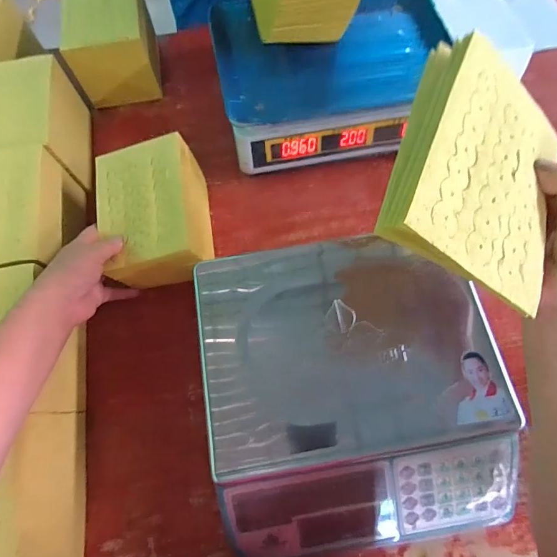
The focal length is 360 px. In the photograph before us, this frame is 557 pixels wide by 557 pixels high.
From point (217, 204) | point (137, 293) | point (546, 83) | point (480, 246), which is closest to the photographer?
point (480, 246)

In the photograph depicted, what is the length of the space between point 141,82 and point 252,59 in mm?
202

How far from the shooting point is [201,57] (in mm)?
676

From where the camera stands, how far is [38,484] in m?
0.343

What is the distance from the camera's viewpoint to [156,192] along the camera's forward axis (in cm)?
44.9

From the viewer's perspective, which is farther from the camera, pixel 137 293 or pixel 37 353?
pixel 137 293

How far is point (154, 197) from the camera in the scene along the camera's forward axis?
1.468ft

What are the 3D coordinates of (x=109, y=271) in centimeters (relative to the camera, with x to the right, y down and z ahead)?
(-19.5, -0.7, 42.4)

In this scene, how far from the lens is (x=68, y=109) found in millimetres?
550

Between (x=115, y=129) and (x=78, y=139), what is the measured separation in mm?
75

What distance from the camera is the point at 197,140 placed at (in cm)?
59.5

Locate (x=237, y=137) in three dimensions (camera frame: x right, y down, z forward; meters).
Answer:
(-0.057, -0.195, 0.518)

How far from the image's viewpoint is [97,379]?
466mm

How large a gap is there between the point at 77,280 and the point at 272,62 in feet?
1.320

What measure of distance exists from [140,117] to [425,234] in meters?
0.588

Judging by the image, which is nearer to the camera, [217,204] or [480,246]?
[480,246]

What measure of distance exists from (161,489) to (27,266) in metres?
0.295

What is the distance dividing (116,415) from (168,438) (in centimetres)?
7.3

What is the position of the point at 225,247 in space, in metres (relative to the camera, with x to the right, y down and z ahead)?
(-0.077, -0.043, 0.531)

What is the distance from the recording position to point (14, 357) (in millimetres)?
314

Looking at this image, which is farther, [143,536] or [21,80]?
[21,80]

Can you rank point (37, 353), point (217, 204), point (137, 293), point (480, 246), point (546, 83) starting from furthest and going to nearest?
1. point (546, 83)
2. point (217, 204)
3. point (137, 293)
4. point (37, 353)
5. point (480, 246)

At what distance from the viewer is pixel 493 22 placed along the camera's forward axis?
57.3cm
